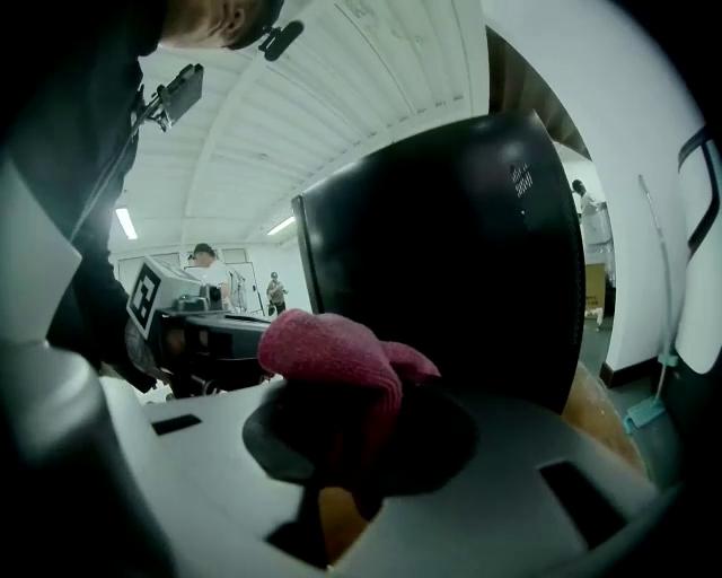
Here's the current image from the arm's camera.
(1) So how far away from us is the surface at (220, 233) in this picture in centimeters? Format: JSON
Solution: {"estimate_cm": 374}
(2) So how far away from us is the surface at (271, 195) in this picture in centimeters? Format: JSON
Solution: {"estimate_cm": 293}
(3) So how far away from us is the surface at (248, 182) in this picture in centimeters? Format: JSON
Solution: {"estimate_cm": 230}
